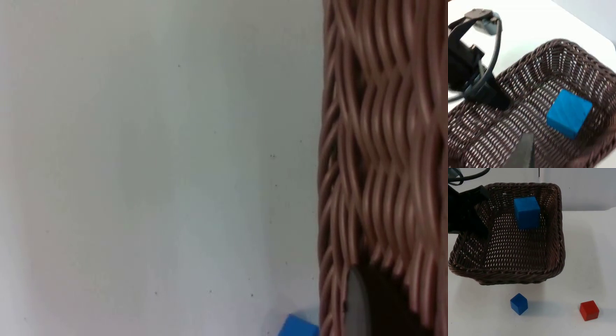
The point at <452, 95> vs the point at <608, 118>, which is nearer the lens?
=> point at <608, 118>
The point at <462, 8>: less than 2000 millimeters from camera? Reply YES or NO.
=> YES.
How distant is the point at <520, 97> from the point at <608, 118>? Report lengths in millimeters. Leave out the unit.
=> 191
how far away is the point at <519, 29> from the camera in this shot
Report lengths in millimeters. Leave out the unit.
=> 635
How far back from the lens is the point at <604, 148>? Report lengths in millimeters. Leave out the unit.
=> 296
If I'm looking through this camera, how far away is the point at <520, 97>? Report lengths in millimeters. Leave out the unit.
=> 476
